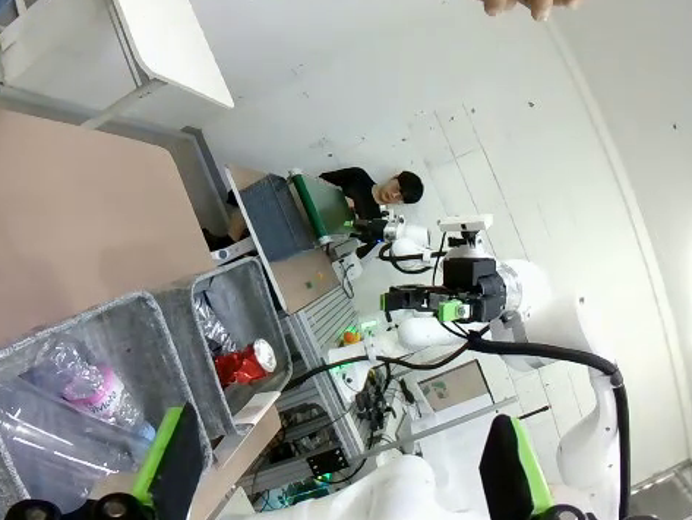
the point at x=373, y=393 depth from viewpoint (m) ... 2.1
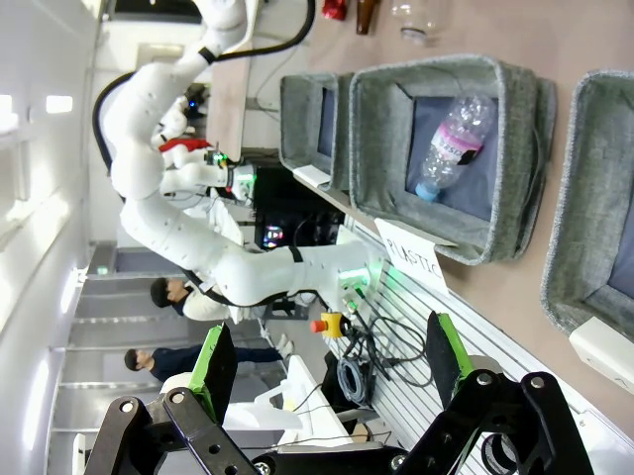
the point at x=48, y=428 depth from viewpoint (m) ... 2.3
